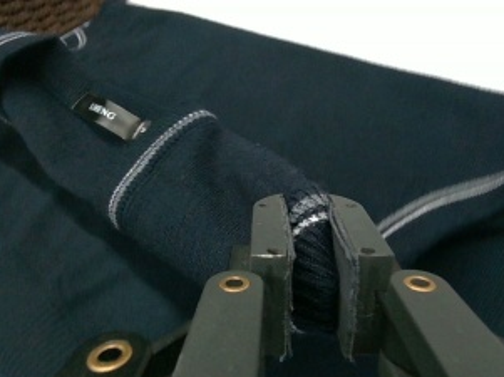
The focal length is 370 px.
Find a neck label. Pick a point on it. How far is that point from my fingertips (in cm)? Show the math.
Where the fingertips would meet: pixel (301, 222), depth ≈ 11.2 cm
Neck label: pixel (113, 116), depth ≈ 21.1 cm
Forward = object depth − fingertip depth = 21.1 − 11.2 = 9.9 cm
Right of the fingertips ≈ -10.1 cm
Down from the fingertips ≈ -5.6 cm
Straight-line distance = √(forward² + right² + down²) = √(9.9² + (-10.1)² + (-5.6)²) = 15.2 cm
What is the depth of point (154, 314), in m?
0.19
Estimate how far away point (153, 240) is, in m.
0.16
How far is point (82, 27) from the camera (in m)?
0.45
